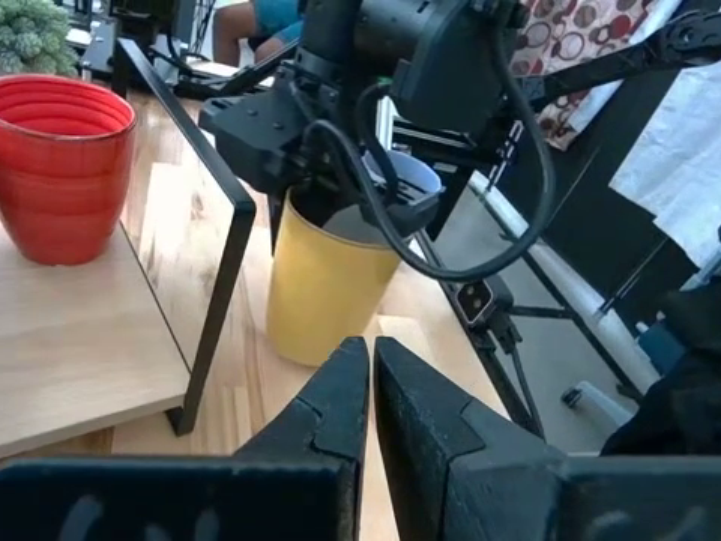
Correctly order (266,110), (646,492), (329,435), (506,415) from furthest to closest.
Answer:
(506,415) > (266,110) > (329,435) > (646,492)

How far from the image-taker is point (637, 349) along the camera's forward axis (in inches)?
81.52

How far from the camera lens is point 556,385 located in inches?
71.36

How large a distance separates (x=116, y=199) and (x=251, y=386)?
162 mm

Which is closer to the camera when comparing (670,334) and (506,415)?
(506,415)

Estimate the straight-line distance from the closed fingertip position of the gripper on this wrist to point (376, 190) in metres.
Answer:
0.190

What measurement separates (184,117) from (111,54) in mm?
558

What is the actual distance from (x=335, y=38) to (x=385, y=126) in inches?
19.19

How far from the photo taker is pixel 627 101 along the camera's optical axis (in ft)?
7.424

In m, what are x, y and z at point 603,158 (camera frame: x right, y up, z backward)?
(1.139, 0.528, -2.362)

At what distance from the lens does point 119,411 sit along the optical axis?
259 mm

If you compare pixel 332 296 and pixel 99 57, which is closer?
pixel 332 296

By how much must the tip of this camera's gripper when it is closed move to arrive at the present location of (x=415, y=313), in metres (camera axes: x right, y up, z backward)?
(0.051, -0.023, -0.384)

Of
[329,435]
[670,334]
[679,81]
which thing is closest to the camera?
[329,435]

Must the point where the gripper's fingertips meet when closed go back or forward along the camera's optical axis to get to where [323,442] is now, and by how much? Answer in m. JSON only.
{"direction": "back", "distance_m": 0.050}

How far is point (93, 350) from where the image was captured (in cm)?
28.1

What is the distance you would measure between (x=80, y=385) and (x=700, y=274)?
1.541 m

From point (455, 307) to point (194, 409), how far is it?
30.4 centimetres

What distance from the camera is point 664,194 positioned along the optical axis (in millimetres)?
2021

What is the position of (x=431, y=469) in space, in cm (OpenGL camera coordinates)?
(1.0, -2.7, -6.7)

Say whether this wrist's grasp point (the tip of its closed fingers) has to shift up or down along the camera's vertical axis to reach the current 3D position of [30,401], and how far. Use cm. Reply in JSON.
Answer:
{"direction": "down", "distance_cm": 5.0}

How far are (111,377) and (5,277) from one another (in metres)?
0.106

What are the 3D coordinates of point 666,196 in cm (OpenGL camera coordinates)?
(122.3, 29.8, -202.0)

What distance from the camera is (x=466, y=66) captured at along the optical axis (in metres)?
0.239

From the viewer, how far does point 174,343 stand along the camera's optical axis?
0.307 meters

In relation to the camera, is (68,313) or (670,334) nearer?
(68,313)

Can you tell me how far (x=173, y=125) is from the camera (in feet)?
2.070
